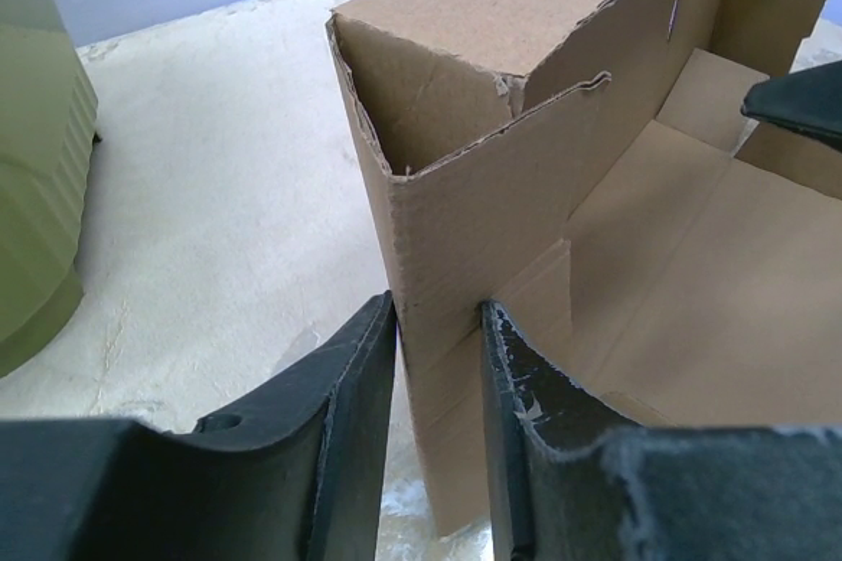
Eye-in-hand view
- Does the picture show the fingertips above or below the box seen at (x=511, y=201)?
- below
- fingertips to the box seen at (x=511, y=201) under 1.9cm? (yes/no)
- no
